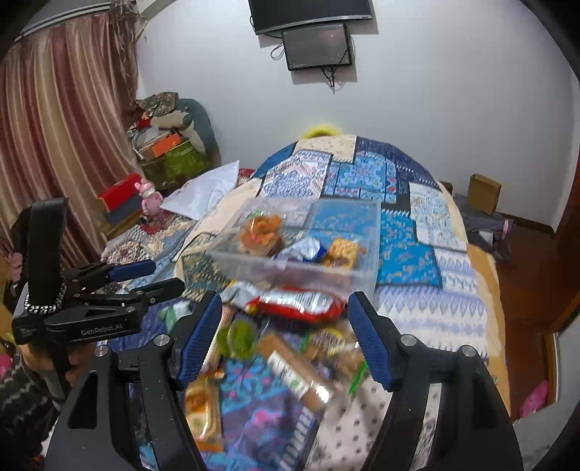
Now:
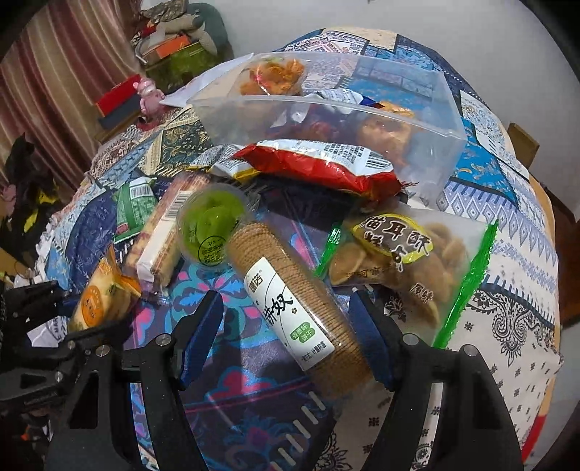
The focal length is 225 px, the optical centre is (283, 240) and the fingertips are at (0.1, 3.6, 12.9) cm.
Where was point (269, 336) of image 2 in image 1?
[278, 389]
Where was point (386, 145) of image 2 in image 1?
[335, 279]
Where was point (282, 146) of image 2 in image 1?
[273, 300]
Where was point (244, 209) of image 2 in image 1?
[257, 331]
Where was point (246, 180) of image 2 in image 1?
[255, 312]
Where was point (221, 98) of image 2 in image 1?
[230, 255]
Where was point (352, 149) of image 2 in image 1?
[309, 297]
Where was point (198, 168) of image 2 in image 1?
[222, 302]
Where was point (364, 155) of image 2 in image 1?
[315, 300]
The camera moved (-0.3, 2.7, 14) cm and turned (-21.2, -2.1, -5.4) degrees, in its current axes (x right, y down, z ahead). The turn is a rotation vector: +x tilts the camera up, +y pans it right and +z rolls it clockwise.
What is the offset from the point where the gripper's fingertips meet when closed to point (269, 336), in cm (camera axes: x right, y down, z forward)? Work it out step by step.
Match in image 1: (278, 389)
Lens distortion: too large to triangulate
Estimated depth: about 12.3 cm
Right of the camera: about -0.8 cm
Down from the camera: about 5.6 cm
Offset = (right, down, depth) - fingertips = (-0.8, 5.6, 12.3) - (0.1, 3.6, 12.9) = (-0.9, 2.0, -0.6) cm
Is that point where the fingertips would close? maybe
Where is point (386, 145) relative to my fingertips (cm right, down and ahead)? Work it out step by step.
Match in image 1: (335, 279)
Lens distortion: too large to triangulate
Estimated depth: about 14.5 cm
Right of the camera: about 7.8 cm
Down from the camera: about -7.1 cm
Offset = (right, down, depth) - fingertips = (7.8, -7.1, 14.5) - (0.1, 3.6, 12.9) = (7.7, -10.7, 1.6) cm
Is that point where the fingertips would close? no
